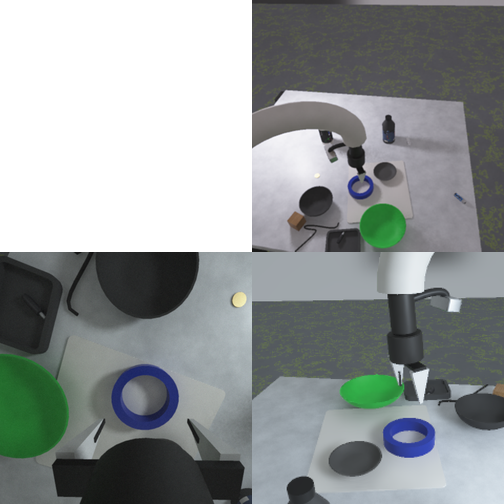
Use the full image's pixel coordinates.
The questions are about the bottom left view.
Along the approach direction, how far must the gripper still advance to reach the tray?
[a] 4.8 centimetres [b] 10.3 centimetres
[b] 10.3 centimetres
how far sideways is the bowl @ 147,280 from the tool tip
0.1 centimetres to the right.
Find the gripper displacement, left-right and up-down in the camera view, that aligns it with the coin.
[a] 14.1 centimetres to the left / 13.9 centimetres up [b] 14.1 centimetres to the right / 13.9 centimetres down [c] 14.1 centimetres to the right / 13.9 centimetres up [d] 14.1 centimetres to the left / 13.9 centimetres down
[c] 14.1 centimetres to the right / 13.9 centimetres up
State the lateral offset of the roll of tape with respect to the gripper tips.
0.5 centimetres to the right.
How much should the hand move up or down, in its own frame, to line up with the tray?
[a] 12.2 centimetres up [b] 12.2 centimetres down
[a] 12.2 centimetres up
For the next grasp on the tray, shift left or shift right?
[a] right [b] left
[b] left
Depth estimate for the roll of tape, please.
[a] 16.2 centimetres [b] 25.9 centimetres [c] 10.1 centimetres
[b] 25.9 centimetres
